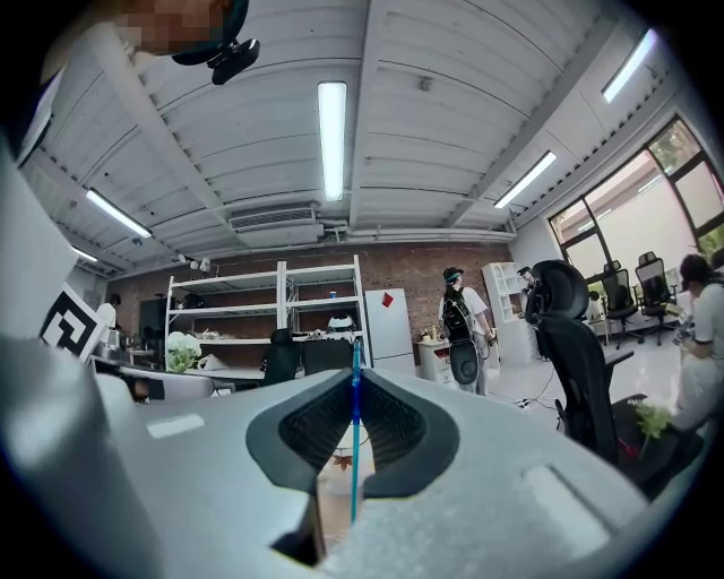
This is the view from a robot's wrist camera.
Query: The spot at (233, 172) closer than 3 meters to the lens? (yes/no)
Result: yes
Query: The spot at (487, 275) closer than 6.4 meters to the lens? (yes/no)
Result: yes
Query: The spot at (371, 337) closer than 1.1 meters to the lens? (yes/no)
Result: no
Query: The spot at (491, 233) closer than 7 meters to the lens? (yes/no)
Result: yes
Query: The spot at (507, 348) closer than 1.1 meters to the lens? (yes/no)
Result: no
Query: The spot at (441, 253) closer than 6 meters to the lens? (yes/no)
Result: yes
